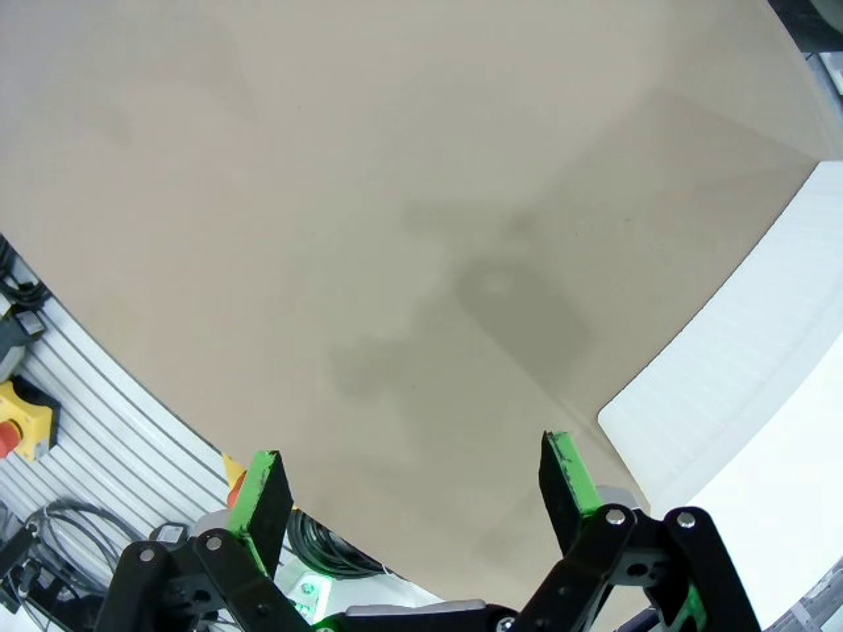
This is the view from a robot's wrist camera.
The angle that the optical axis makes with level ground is 74°.
